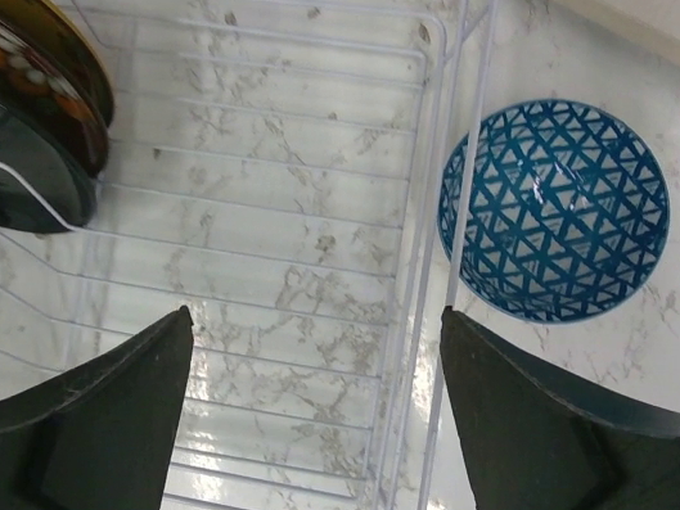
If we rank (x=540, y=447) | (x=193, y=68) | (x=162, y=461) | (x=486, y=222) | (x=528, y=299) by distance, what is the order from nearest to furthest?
1. (x=540, y=447)
2. (x=162, y=461)
3. (x=528, y=299)
4. (x=486, y=222)
5. (x=193, y=68)

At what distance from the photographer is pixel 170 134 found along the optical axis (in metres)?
0.33

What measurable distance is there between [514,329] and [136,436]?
263mm

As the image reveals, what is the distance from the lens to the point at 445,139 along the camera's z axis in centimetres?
32.4

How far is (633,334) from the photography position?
31.4 cm

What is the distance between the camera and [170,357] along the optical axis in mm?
125

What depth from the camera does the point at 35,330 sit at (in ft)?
1.07

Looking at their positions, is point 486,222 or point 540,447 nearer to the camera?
point 540,447

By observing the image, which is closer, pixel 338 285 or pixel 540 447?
pixel 540 447

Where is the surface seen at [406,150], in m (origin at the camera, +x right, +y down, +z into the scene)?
(0.043, -0.067, 0.324)

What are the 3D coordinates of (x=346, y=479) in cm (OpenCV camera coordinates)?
(0.4, 14.2, 31.6)

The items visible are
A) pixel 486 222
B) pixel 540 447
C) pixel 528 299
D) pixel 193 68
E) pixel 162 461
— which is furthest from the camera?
pixel 193 68

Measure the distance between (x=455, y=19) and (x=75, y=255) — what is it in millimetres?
296

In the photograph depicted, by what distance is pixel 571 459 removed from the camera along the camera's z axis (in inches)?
2.88

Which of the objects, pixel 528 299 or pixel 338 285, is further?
pixel 338 285

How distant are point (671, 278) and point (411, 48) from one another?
0.22 m

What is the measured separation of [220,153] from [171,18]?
10.1 cm

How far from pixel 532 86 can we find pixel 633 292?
145 mm

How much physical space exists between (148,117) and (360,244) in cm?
16.6

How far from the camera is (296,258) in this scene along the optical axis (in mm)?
323

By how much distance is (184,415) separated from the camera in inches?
12.64

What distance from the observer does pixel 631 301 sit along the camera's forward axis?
315 millimetres

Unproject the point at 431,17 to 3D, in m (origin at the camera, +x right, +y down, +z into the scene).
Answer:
(0.059, -0.155, 0.327)
